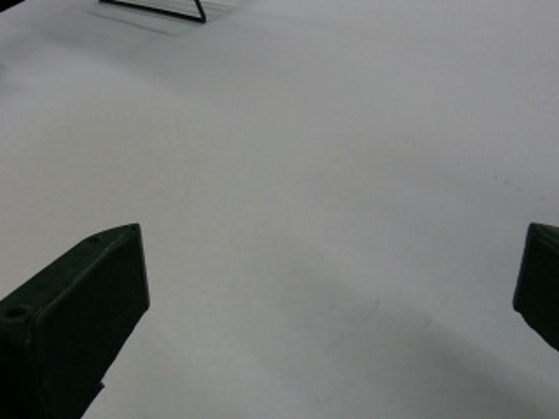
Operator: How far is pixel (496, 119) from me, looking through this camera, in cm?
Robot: I'd say 18.6 cm.
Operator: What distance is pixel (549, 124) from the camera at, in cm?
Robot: I'd estimate 17.6 cm.
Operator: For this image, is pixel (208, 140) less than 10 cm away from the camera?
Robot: no
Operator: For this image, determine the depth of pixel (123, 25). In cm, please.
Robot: Its depth is about 38.2 cm.
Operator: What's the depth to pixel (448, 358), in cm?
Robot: Around 12.3 cm.
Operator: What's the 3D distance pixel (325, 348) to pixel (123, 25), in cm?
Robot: Straight line: 38.1 cm.
